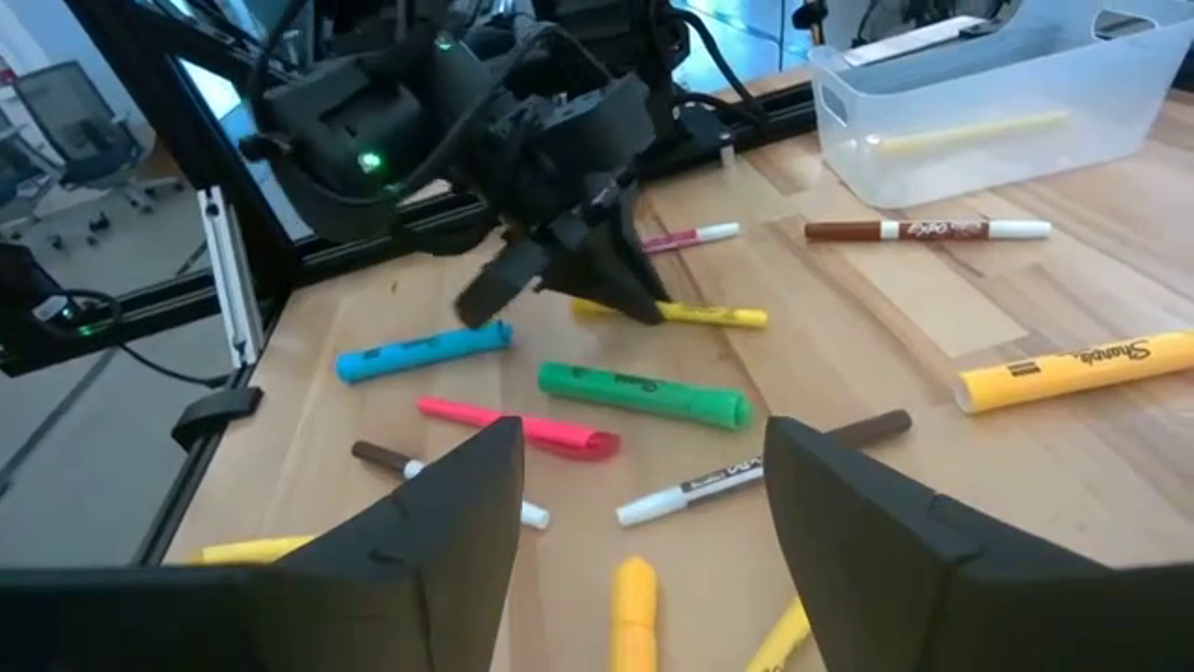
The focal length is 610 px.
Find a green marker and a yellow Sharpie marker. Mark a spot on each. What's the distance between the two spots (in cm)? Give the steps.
Green marker: at (706, 404), depth ≈ 29.5 cm
Yellow Sharpie marker: at (678, 314), depth ≈ 37.1 cm
Offset in the image plane ≈ 4.7 cm
Depth offset = 37.1 − 29.5 = 7.6 cm
Distance = √(offset in the image plane² + depth offset²) = √(4.7² + 7.6²) = 8.9 cm
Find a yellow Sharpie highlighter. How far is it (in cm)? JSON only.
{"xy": [640, 590], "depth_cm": 22.7}
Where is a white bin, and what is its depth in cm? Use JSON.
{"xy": [1021, 103], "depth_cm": 36.3}
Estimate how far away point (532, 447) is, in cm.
32.0
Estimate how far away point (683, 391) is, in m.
0.303
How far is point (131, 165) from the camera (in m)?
3.745
